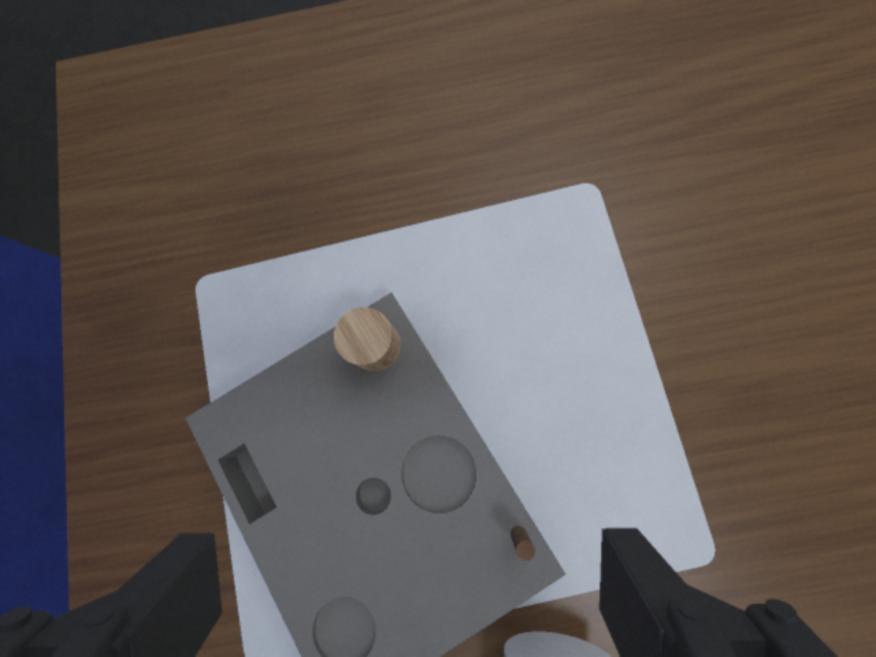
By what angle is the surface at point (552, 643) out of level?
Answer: About 90°.
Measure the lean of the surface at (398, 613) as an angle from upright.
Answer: About 90°.
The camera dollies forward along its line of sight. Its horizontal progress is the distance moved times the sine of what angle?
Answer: About 11°.
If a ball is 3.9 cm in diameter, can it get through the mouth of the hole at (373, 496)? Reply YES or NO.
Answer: NO.
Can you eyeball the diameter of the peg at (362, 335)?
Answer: About 3.2 cm.
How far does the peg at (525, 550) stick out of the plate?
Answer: About 3.4 cm.
